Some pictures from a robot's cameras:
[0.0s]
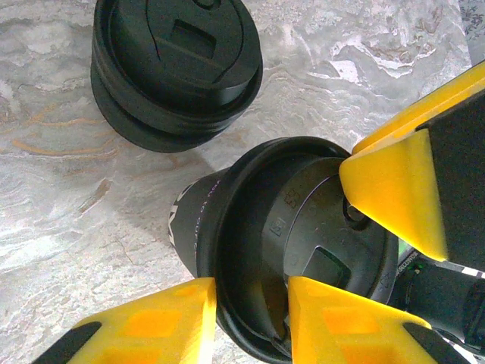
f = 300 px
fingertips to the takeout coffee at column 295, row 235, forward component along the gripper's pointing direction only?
1.0 centimeters from the fingertips.
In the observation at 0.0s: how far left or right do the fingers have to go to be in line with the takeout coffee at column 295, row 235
1.4 centimeters to the right, roughly.
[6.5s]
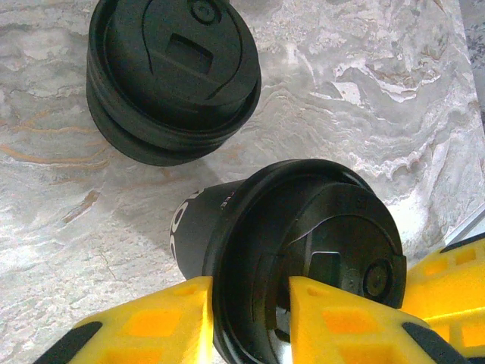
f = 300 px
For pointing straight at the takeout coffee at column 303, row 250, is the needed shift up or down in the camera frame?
Nudge it up.
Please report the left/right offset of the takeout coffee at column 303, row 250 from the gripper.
1.7 centimeters to the right, roughly.
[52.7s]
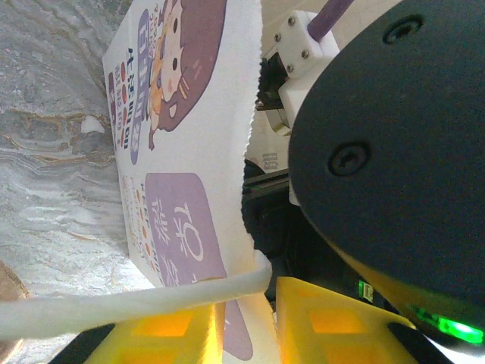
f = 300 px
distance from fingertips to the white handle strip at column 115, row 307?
4.2 centimeters away.
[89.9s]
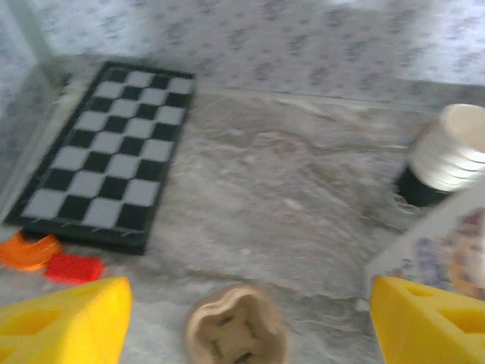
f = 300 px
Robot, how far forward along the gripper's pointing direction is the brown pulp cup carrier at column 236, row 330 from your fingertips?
Close to 17.6 centimeters.
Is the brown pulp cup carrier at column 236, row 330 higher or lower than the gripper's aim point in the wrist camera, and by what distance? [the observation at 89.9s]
Jog 24.3 centimeters down.
